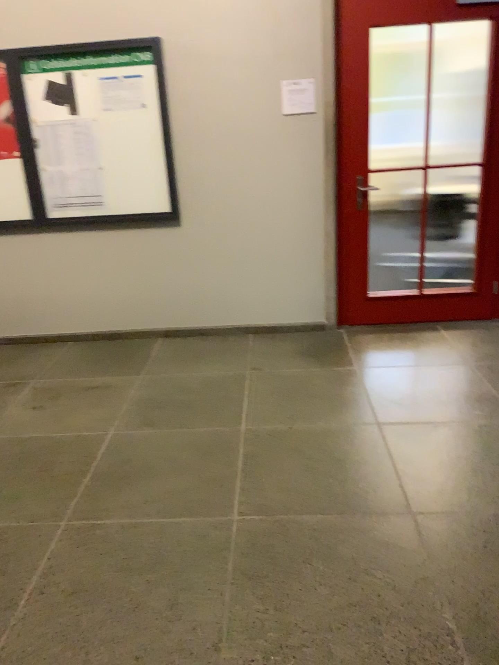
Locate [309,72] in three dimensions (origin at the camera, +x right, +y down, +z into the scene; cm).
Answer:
(39, -162, 355)

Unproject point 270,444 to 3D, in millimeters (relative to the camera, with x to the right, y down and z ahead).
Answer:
(103, 561, 2604)

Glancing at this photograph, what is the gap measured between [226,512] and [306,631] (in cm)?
62

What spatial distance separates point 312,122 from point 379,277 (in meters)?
1.19

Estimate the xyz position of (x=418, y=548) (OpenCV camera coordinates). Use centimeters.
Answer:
(59, 77, 190)

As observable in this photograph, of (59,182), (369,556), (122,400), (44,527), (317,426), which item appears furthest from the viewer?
(59,182)

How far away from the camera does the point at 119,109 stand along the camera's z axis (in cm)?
363

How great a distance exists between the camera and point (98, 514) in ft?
7.19

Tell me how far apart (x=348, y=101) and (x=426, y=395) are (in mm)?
1972

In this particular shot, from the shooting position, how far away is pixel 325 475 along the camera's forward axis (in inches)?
92.7

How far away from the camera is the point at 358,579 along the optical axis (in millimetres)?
1790

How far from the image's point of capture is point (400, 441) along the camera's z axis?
2.56 meters

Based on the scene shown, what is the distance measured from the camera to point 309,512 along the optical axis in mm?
2131

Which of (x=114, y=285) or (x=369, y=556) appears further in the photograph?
(x=114, y=285)

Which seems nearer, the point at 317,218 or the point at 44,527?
the point at 44,527

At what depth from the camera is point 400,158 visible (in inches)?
147

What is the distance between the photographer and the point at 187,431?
9.08 ft

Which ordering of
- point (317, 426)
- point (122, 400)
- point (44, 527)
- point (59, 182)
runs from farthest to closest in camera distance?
point (59, 182)
point (122, 400)
point (317, 426)
point (44, 527)

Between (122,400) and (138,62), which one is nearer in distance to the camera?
(122,400)

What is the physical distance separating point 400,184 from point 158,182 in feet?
5.41

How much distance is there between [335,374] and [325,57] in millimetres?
2026

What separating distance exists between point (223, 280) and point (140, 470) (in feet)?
6.02

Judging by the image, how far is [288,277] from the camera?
157 inches
